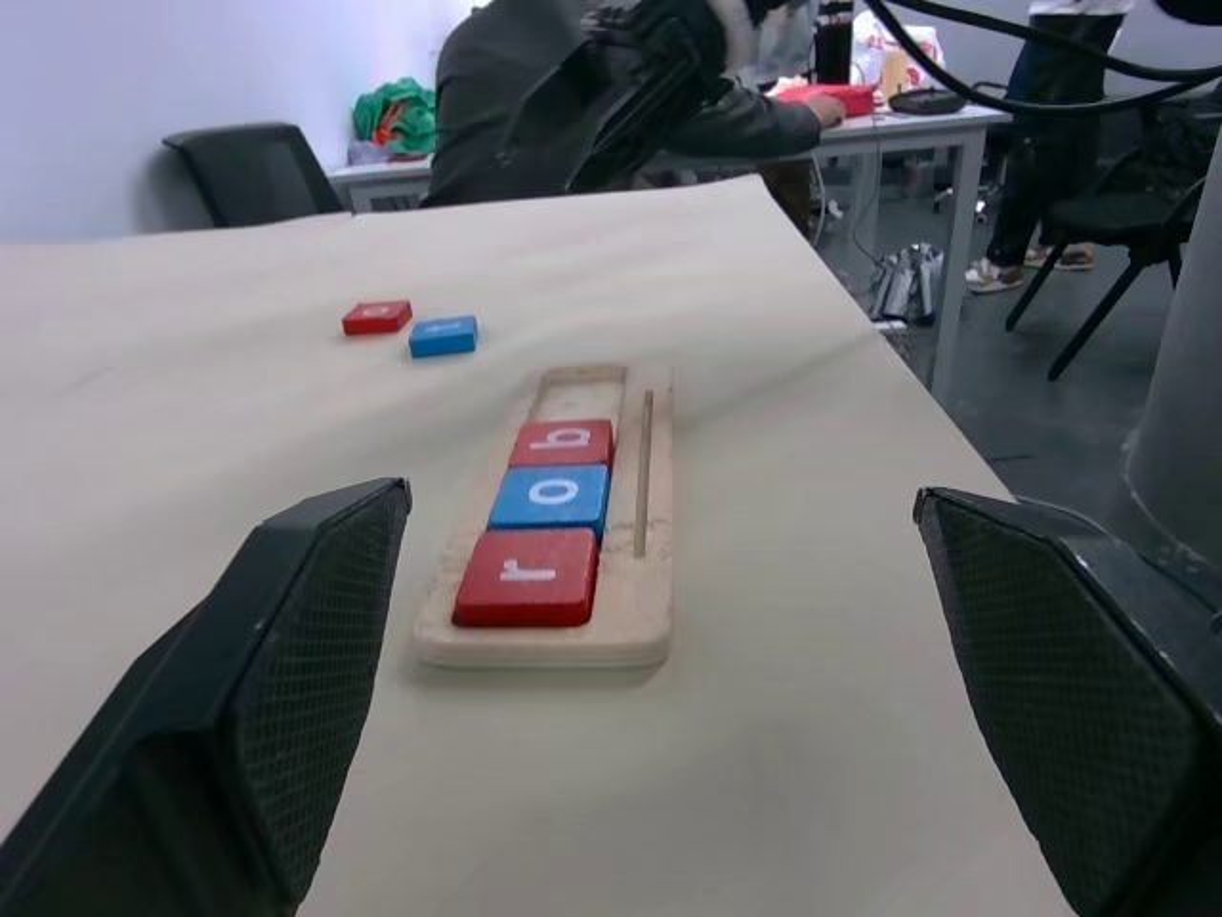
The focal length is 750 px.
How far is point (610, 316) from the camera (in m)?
0.389
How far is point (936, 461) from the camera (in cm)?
23.0
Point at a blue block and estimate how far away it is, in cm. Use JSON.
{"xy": [541, 497], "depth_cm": 20.6}
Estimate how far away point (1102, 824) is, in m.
0.065
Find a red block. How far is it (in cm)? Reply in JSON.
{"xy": [527, 577], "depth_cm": 17.5}
